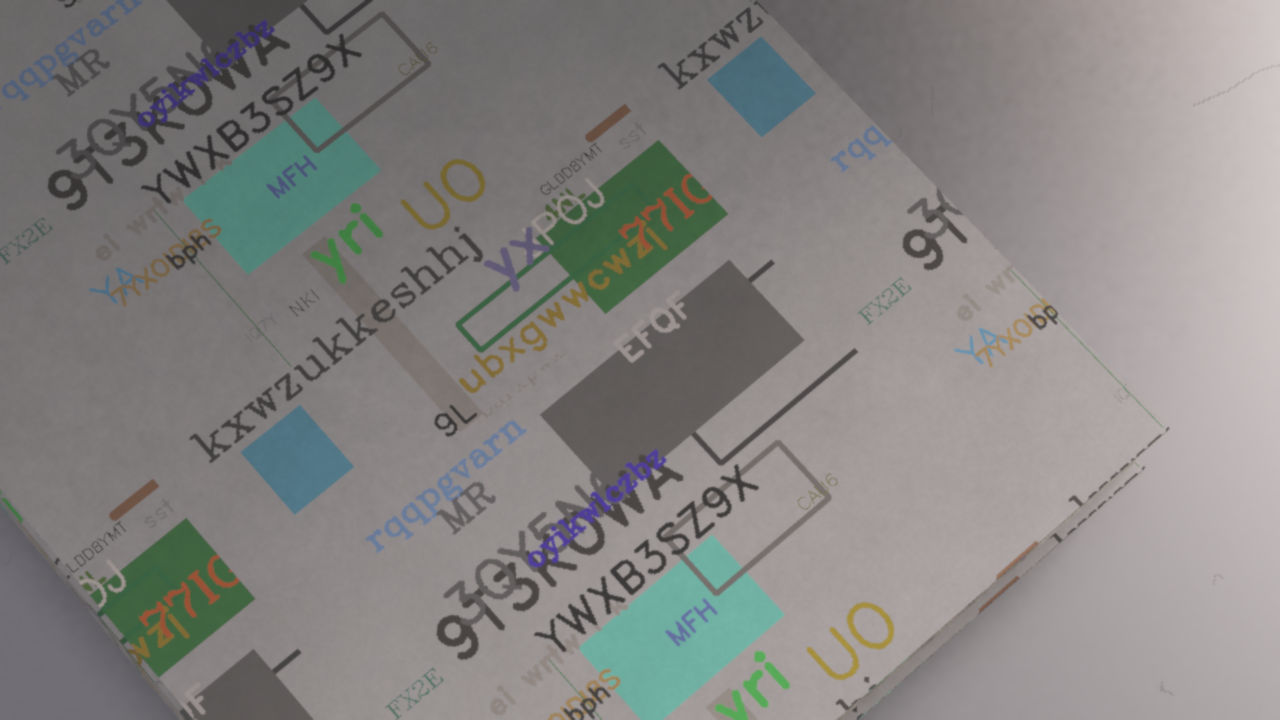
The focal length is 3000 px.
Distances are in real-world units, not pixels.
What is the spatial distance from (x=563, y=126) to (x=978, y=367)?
0.090 meters

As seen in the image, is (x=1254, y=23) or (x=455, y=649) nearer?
(x=455, y=649)

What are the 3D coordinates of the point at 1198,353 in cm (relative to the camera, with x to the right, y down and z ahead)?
(10.8, -0.1, 58.1)

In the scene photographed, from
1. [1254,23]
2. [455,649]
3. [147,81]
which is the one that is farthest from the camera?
[1254,23]

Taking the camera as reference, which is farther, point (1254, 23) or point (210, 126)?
point (1254, 23)

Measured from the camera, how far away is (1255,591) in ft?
1.857

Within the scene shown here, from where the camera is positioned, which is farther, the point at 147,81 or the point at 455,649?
the point at 147,81

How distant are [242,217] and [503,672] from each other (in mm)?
100

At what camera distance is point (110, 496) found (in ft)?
1.775

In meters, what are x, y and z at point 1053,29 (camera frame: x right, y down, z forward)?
(0.083, -0.066, 0.603)

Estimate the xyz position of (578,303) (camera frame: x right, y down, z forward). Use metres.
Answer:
(-0.011, -0.010, 0.554)

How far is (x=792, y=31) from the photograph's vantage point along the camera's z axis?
0.601m

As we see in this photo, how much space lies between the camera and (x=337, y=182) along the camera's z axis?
22.10 inches

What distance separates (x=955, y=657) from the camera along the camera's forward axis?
1.840ft

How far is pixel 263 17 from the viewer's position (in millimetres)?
572

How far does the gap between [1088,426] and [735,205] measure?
3.04 inches

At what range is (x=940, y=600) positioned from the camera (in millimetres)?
538

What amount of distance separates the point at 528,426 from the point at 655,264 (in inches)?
1.55

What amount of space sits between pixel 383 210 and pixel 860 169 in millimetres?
90

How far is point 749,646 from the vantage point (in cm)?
53.4

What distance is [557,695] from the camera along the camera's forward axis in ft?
1.741

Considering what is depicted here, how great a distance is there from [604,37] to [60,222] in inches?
4.26

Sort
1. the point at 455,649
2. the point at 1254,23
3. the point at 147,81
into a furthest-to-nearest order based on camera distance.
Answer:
1. the point at 1254,23
2. the point at 147,81
3. the point at 455,649
